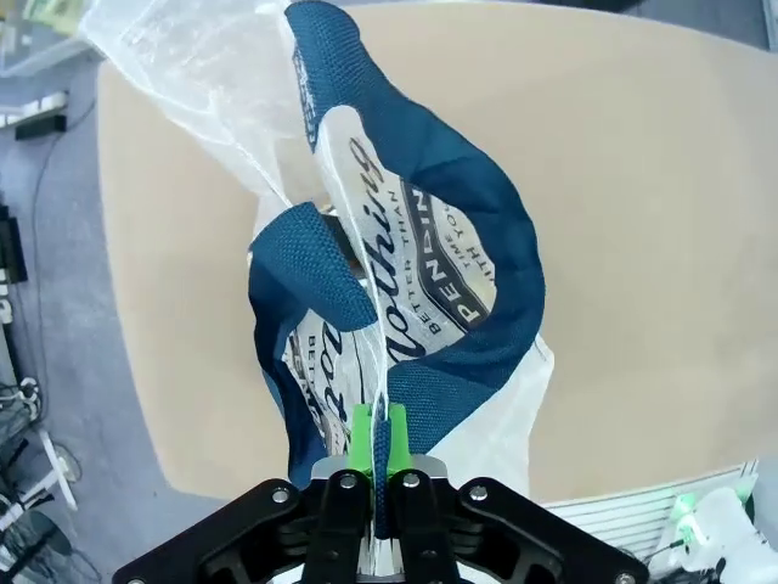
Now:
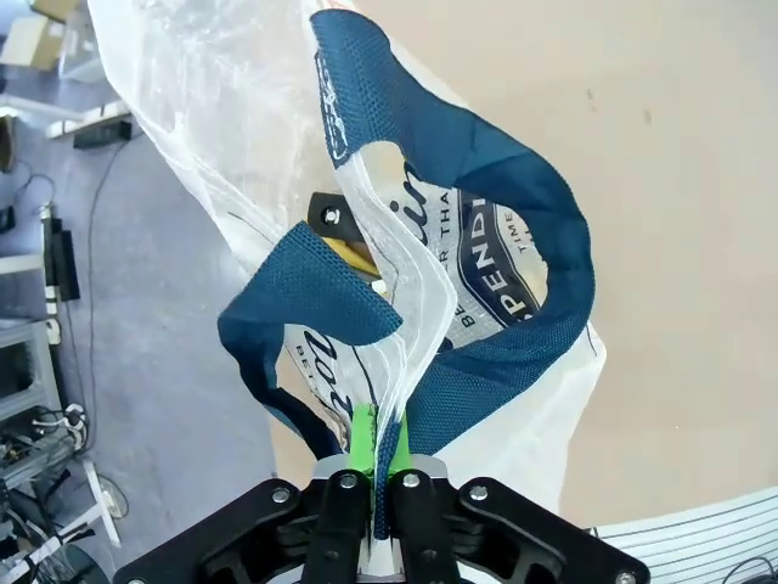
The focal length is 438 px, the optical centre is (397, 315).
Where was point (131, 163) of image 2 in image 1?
[68, 154]
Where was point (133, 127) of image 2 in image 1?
[68, 119]
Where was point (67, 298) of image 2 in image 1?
[16, 280]
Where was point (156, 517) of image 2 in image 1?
[106, 479]
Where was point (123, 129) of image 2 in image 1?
[58, 122]
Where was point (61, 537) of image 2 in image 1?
[23, 503]
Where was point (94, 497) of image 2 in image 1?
[50, 463]
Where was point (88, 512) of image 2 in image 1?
[46, 478]
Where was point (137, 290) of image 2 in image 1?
[77, 272]
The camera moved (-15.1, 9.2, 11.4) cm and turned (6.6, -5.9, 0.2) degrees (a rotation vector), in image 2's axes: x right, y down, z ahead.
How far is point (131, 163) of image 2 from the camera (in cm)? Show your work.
Match in image 1: (68, 154)
Lens distortion: too large to triangulate
Depth by eye ≈ 127.6 cm
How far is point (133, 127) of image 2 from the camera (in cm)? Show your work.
Match in image 1: (68, 119)
Lens distortion: too large to triangulate
Depth by eye ≈ 124.7 cm
